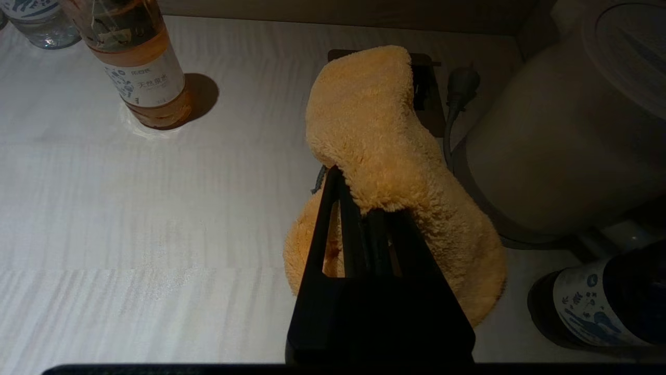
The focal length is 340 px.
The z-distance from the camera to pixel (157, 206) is 32.5 centimeters.
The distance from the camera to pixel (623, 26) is 20.8 centimeters.
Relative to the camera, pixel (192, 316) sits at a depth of 28.6 centimeters.
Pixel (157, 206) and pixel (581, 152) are 35.5 centimeters apart.
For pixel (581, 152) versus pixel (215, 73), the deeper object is pixel (215, 73).
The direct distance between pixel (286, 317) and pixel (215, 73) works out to 29.4 centimeters.
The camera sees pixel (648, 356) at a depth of 29.3 centimeters.
